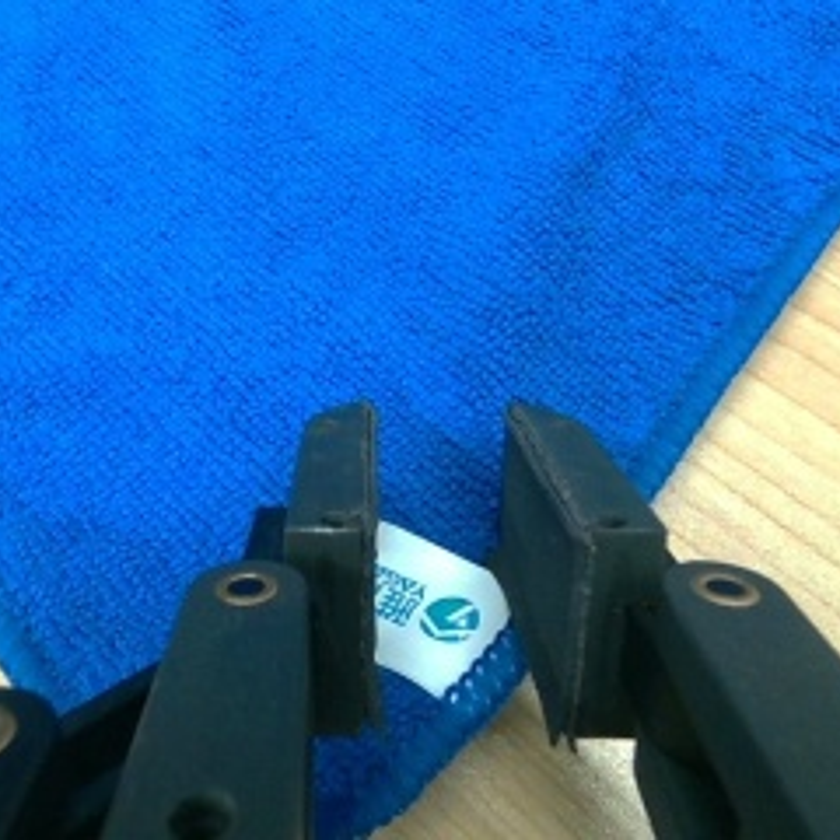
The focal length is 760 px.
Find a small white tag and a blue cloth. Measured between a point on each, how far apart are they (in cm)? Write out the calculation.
Small white tag: pixel (439, 596), depth ≈ 9.3 cm
Blue cloth: pixel (89, 232), depth ≈ 12.3 cm
Difference in the image plane ≈ 7.5 cm
Depth difference = 12.3 - 9.3 = 3.0 cm
Straight-line distance = √(difference in the image plane² + depth difference²) = √(7.5² + 3.0²) = 8.1 cm
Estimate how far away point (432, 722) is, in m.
0.087
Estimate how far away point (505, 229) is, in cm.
11.9
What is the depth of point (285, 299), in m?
0.115
